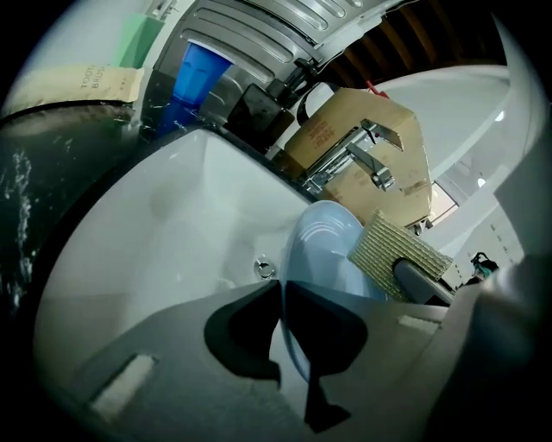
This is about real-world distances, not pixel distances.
Input: how far is it pixel (384, 210) to pixel (316, 289)
Output: Just about 48.6 cm.
Input: Can you tell how far pixel (210, 217) is from the camera?
Output: The camera is 19.9 cm from pixel (210, 217).
Input: Checking: how far is pixel (358, 163) from my camera right now?
Output: I'd say 20.0 cm.
Input: which one closer to camera, pixel (316, 289) or pixel (384, 210)?
Output: The nearer one is pixel (316, 289).
Input: Which is closer to where the photo was taken from, pixel (271, 262) or pixel (193, 116)?
Output: Pixel (193, 116) is closer to the camera.
Input: How far is it from pixel (186, 140) over to pixel (193, 116)?
Output: Somewhere around 3.5 cm.
Input: For this image, determine the depth of pixel (186, 140).
Output: Approximately 11.4 cm.
